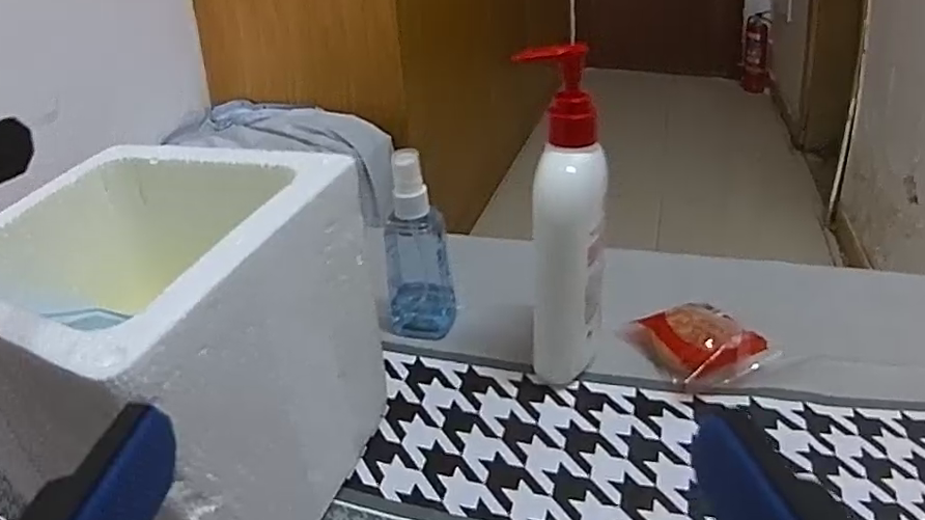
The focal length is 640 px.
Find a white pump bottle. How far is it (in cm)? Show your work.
Location: (570, 238)
Edges: (532, 215), (605, 211)
Span in the image = sqrt((605 - 532)**2 + (215 - 211)**2) = 73 px
True span ~ 4.0 cm
Depth = focal length * true span / span in the image = 640 * 4.0 / 73 = 35.1 cm
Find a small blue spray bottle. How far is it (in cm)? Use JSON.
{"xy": [418, 264], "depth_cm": 41.7}
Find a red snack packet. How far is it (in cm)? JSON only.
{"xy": [703, 343], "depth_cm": 36.5}
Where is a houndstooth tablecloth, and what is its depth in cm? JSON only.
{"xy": [537, 467], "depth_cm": 32.6}
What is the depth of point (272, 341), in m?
0.249
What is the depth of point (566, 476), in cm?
31.8
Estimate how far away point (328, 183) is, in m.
0.281
